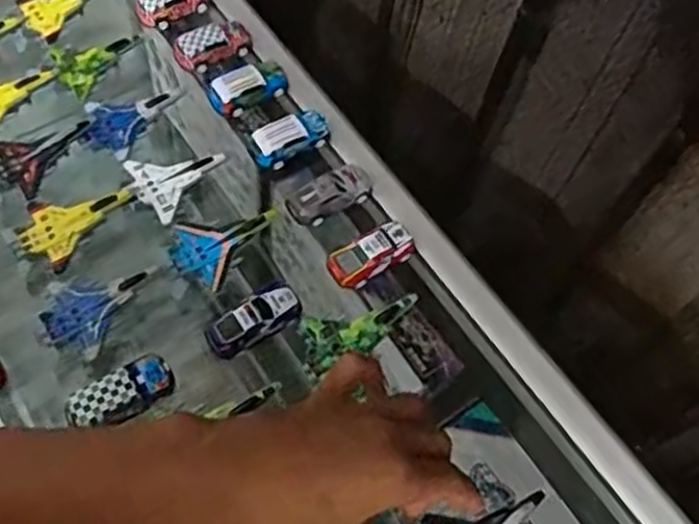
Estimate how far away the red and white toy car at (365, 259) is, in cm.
51.0
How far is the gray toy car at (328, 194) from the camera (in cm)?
53.3
